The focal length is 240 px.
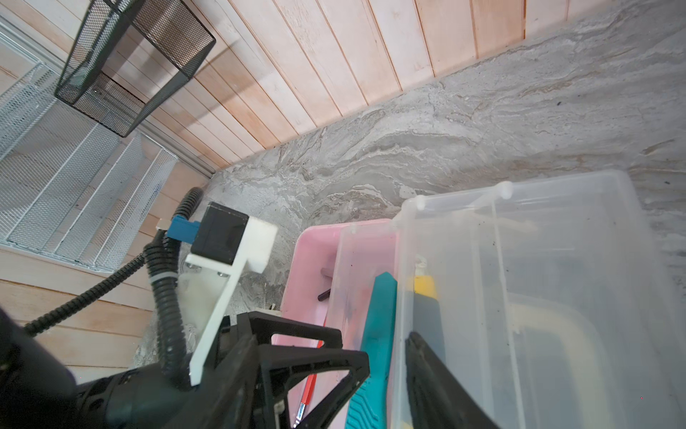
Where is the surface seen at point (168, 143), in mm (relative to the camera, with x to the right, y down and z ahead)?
(-501, -198, 764)

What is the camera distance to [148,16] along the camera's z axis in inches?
18.25

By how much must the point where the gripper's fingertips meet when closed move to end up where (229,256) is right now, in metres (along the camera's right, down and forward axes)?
(-0.055, -0.025, 0.046)

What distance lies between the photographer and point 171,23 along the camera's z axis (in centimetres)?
47.6

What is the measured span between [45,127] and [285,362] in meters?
0.79

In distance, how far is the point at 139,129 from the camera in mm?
707

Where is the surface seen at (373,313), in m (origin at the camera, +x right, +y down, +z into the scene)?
(0.044, 0.090, 0.224)

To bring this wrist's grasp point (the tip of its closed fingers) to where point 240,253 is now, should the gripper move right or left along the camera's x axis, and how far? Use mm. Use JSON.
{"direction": "left", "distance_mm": 50}

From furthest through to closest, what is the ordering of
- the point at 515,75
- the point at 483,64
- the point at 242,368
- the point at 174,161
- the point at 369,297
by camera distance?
the point at 174,161 > the point at 483,64 > the point at 515,75 > the point at 369,297 > the point at 242,368

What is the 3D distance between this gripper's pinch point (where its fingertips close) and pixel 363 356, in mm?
88

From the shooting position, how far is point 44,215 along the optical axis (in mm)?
536

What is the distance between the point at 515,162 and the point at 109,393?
16.19 inches

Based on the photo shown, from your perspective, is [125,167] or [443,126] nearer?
[443,126]

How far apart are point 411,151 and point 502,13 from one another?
0.787 ft

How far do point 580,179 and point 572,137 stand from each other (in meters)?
0.19

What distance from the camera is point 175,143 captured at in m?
0.78

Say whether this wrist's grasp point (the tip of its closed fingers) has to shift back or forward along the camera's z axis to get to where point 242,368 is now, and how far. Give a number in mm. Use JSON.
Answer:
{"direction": "back", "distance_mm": 18}

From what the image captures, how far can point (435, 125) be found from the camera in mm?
391

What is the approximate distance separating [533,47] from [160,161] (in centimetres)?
84.8

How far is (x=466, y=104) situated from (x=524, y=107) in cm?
7.6

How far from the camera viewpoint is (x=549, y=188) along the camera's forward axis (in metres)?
0.15

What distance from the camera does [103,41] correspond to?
16.02 inches

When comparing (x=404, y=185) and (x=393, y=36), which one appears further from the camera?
(x=393, y=36)

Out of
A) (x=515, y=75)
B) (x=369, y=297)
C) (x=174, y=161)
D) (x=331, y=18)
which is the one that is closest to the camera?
(x=369, y=297)

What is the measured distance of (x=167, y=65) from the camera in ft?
1.86

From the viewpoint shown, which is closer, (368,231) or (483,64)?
(368,231)

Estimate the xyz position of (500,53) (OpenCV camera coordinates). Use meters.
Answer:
(0.277, -0.234, 0.382)
